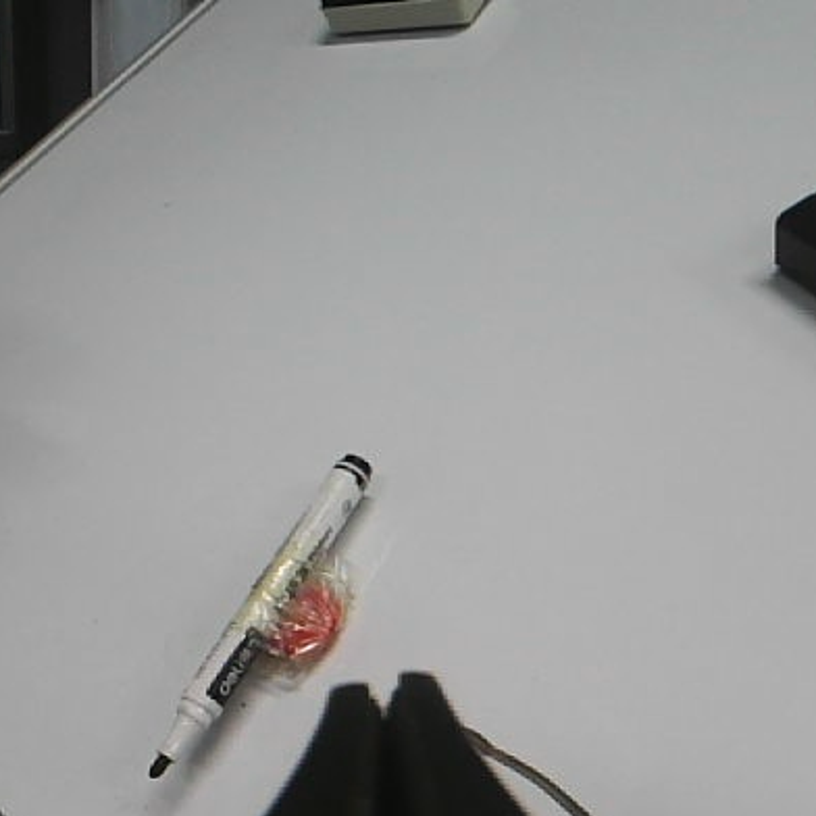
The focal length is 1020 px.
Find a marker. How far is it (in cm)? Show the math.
Position in the image: (202, 702)
Edges: (153, 777), (361, 460)
Apparent size = sqrt((361 - 153)**2 + (777 - 460)**2) = 379 px
Real size ~ 13.7 cm
Depth = focal length * real size / apparent size = 1020 * 13.7 / 379 = 36.9 cm
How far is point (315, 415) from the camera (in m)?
0.453
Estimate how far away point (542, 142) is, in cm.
52.1
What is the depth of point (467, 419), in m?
0.417
